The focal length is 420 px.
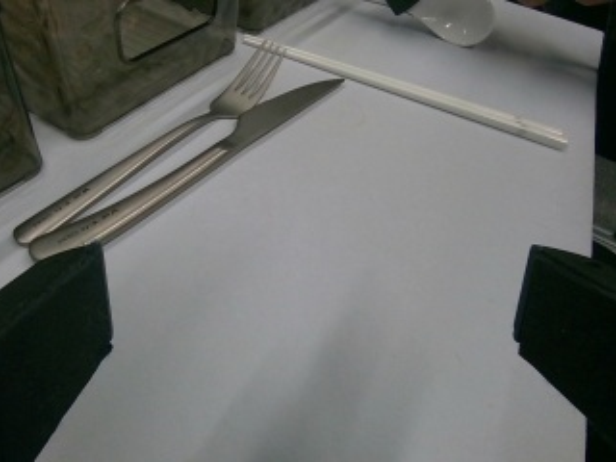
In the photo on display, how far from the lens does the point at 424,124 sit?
0.295 meters

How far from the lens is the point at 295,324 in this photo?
0.571 feet

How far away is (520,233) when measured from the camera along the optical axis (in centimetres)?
24.0

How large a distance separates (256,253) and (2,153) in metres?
0.121

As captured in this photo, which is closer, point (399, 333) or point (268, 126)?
point (399, 333)

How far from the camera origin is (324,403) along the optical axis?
15.6cm

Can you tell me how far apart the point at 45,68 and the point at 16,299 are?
175mm

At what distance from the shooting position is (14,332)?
0.055 m

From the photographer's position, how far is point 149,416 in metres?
0.139

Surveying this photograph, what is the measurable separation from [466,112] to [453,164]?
0.213ft

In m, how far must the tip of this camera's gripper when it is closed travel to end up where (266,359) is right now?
0.066

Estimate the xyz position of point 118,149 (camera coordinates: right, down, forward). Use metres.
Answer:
(-0.103, -0.044, 0.219)

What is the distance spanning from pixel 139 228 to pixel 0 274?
5.8cm

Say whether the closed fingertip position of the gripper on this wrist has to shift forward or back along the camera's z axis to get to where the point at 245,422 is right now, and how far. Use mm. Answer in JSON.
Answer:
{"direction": "forward", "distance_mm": 31}

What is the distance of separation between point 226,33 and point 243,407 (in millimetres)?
246

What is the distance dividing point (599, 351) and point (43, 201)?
8.26 inches

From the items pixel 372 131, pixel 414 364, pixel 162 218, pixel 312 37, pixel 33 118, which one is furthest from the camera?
pixel 312 37

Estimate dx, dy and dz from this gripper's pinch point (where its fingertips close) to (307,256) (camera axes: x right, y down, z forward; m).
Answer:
(-0.001, 0.005, 0.085)

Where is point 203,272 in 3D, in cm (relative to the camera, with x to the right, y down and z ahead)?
(-4.6, 1.8, 18.1)

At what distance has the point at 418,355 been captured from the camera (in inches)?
6.98

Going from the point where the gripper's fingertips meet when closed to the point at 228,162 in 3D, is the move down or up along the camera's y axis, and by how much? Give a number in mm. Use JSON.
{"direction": "up", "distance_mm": 45}

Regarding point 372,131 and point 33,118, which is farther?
point 372,131

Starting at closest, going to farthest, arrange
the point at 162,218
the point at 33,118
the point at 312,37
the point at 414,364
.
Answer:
the point at 414,364, the point at 162,218, the point at 33,118, the point at 312,37

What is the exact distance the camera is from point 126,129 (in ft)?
0.753

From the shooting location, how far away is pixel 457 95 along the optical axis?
33.1 centimetres

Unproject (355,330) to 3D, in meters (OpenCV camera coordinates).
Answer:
(0.020, 0.042, 0.178)

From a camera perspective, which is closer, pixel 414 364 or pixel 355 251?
pixel 414 364
